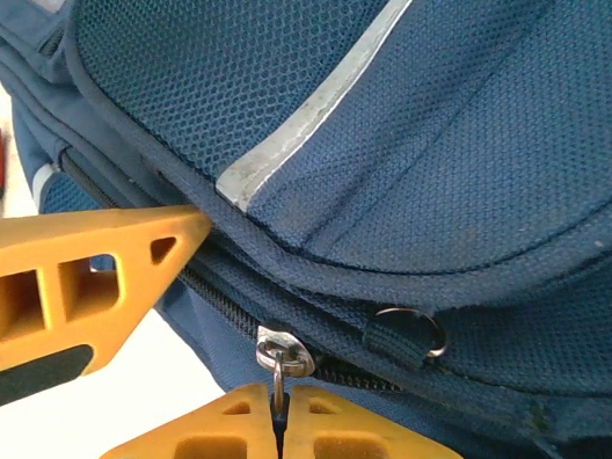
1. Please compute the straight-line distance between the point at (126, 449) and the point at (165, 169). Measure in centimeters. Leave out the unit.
5.0
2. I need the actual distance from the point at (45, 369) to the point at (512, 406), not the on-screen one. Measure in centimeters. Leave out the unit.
7.8
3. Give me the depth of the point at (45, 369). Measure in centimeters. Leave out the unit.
7.2
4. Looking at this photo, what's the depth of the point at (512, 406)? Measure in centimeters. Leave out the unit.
7.7
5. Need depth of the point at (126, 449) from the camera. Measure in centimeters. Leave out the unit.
6.5
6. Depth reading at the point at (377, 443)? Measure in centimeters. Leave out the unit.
7.0
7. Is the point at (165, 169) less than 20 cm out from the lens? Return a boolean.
True
